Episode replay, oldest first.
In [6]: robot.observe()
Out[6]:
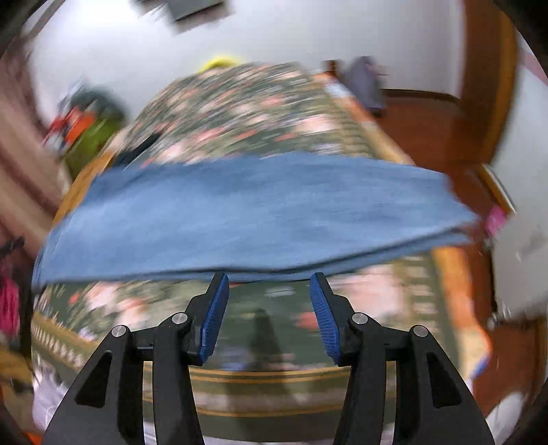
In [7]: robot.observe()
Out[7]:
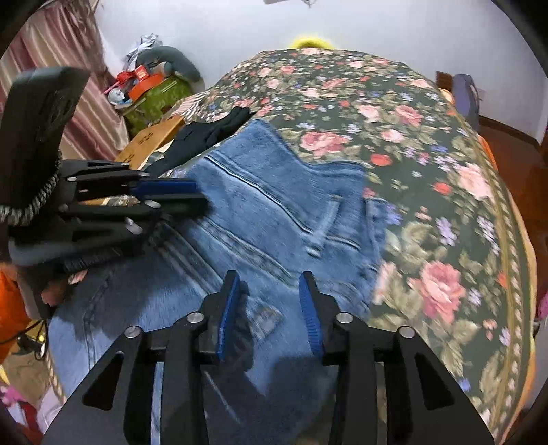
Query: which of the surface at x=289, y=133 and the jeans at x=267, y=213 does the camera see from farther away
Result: surface at x=289, y=133
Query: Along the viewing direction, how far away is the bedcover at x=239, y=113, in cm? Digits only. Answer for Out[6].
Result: 44.1
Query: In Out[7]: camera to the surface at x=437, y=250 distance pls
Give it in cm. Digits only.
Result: 15.2
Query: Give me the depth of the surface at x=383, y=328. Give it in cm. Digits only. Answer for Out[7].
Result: 13.4
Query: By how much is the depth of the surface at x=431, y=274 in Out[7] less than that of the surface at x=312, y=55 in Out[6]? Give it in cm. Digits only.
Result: 98.9
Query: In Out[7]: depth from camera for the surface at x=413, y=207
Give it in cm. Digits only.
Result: 18.3
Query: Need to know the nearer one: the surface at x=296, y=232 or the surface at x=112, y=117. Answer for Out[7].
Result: surface at x=296, y=232
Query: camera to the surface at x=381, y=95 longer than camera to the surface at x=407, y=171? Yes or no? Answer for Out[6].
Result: Yes
